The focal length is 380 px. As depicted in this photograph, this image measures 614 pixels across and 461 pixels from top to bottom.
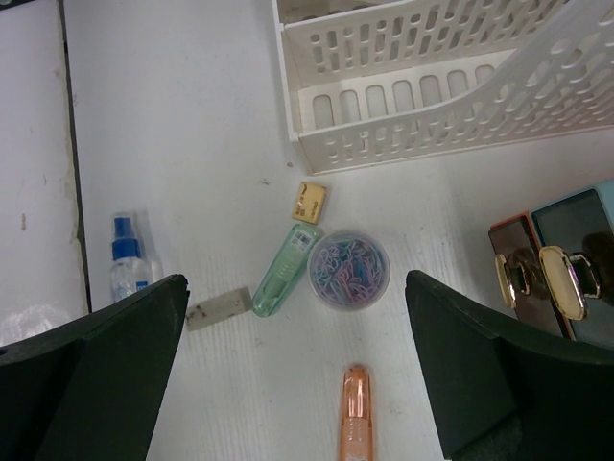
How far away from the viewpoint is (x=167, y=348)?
0.424 ft

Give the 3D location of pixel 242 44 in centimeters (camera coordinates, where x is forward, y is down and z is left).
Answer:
(36.0, -18.0, 6.4)

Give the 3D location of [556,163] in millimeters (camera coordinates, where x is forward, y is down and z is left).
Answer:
(307, -57, -203)

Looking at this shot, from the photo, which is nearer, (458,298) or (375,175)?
(458,298)

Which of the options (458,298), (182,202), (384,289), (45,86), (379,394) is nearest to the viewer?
(458,298)

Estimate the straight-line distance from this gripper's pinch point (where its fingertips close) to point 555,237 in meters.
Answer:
0.156

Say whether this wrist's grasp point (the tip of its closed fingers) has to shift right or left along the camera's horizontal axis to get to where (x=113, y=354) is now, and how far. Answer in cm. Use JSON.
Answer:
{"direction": "left", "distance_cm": 4.4}

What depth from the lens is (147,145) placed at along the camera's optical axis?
36.1 cm

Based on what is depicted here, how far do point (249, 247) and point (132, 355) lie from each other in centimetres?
23.1

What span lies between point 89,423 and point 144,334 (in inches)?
1.19

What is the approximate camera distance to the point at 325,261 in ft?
0.911

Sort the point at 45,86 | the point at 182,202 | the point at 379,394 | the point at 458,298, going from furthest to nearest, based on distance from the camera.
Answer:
the point at 45,86, the point at 182,202, the point at 379,394, the point at 458,298

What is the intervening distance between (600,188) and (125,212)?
0.356 metres

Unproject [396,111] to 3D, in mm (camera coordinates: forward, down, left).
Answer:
(331, -106, -77)

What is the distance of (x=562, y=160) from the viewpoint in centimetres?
30.7

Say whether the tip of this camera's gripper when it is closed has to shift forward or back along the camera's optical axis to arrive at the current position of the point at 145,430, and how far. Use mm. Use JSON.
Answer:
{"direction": "back", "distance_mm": 37}

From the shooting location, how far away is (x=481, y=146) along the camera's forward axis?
31.7 centimetres

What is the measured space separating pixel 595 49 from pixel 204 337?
332 millimetres

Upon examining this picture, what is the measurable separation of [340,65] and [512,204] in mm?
184

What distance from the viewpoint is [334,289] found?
0.276 m

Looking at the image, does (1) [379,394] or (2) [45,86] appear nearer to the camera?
(1) [379,394]

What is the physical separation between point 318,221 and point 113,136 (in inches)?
8.63

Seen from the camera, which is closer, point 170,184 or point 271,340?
point 271,340

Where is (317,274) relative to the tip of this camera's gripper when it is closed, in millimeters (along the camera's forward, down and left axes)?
(128, 11, -11)

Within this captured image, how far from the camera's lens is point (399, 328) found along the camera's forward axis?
30.9 cm

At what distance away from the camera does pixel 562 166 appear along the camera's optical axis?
0.306 m

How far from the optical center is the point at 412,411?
0.300 m
